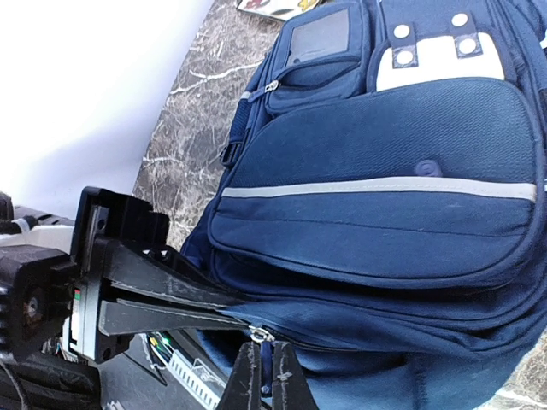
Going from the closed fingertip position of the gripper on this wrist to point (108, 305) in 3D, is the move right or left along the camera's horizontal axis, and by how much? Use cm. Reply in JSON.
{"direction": "left", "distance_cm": 8.0}

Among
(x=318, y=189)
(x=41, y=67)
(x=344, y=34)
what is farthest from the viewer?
(x=41, y=67)

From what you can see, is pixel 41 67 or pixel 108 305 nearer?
pixel 108 305

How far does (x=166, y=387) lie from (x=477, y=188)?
531mm

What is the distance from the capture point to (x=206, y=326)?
0.14 metres

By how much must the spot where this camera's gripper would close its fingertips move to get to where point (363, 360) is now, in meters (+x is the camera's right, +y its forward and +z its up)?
(0.048, 0.032, -0.024)

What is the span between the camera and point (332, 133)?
0.21 meters

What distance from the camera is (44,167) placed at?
1.607 ft

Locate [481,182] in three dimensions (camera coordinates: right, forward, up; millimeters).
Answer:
(116, 128, 13)

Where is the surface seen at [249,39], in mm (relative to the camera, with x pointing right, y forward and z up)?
(-29, 477, 303)

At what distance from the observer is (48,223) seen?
0.15 m

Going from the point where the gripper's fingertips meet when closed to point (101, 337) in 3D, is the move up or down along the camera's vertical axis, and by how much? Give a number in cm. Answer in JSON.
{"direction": "down", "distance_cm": 2.0}

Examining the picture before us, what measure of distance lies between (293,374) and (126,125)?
65.4cm

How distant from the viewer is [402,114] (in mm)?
179

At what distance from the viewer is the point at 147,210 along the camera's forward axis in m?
0.18

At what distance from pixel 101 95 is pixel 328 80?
505 mm

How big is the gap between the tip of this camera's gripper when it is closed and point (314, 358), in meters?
0.05

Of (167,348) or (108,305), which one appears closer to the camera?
(108,305)

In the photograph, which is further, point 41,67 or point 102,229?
point 41,67

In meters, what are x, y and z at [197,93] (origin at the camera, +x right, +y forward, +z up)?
(-0.135, 0.538, 0.221)

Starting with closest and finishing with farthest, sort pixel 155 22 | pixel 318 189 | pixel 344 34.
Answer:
pixel 318 189 → pixel 344 34 → pixel 155 22

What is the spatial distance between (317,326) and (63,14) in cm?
69.1

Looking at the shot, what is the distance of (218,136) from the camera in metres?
0.47

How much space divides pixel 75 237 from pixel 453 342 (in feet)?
0.64

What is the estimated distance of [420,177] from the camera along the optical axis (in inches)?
5.92

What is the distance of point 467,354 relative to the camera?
0.335 feet

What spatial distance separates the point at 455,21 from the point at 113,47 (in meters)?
0.63
